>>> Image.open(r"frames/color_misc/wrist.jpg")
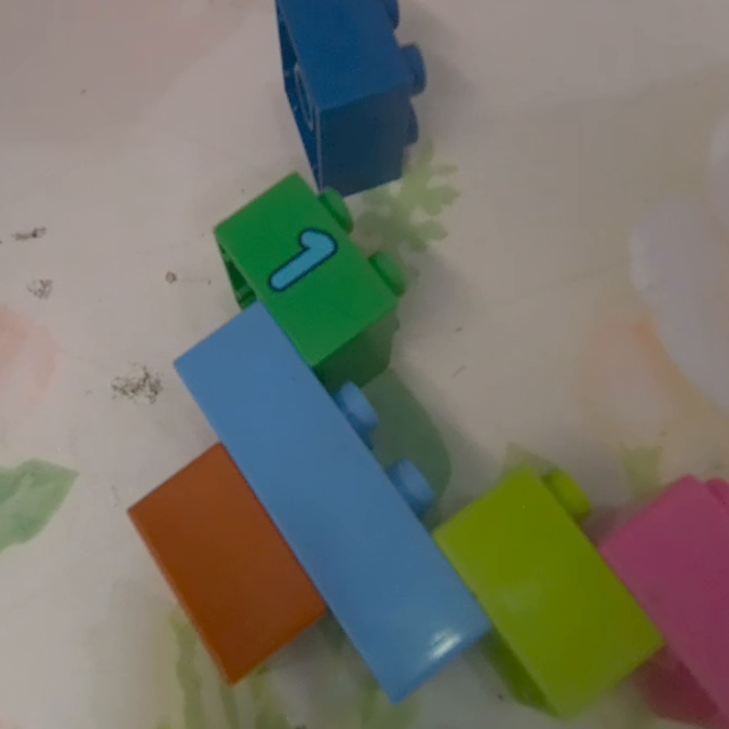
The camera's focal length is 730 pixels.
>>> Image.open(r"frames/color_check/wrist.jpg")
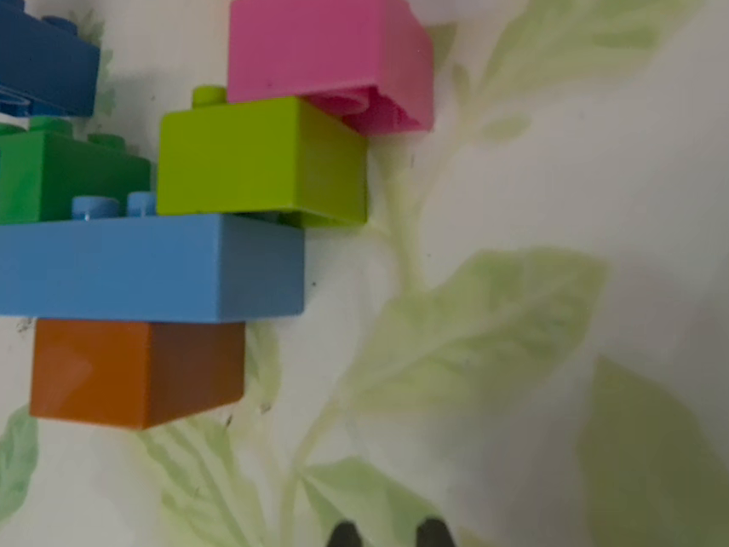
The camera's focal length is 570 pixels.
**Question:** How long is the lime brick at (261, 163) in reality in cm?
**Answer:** Around 4.2 cm, longest side.

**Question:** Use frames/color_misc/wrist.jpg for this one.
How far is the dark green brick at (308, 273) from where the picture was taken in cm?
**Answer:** 13.0 cm, roughly.

